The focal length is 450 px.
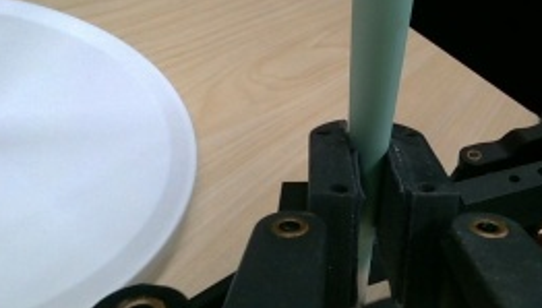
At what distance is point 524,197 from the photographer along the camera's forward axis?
0.468 ft

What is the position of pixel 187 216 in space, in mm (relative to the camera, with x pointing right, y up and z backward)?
(-40, -30, -226)

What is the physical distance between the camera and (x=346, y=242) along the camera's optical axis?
8.3 centimetres

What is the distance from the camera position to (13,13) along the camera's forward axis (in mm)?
272

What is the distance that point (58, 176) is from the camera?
0.210 meters

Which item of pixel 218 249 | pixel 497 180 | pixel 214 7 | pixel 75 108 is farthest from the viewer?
pixel 214 7

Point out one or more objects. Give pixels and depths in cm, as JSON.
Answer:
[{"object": "wooden table", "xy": [236, 27], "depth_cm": 35.3}, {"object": "basting brush", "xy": [381, 46], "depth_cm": 8.2}]

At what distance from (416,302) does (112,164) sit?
0.173 m

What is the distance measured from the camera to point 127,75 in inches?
10.44

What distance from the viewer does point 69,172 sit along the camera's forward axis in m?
0.213

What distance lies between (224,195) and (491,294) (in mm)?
191

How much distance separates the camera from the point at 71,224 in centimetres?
19.6

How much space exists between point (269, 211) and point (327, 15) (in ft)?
0.795

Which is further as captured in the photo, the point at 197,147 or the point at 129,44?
the point at 129,44

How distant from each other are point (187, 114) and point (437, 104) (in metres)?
0.221

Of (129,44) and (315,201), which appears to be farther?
(129,44)

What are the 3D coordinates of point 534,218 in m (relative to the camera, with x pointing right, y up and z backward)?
(0.094, -0.023, -0.149)

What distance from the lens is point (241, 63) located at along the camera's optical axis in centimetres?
32.4
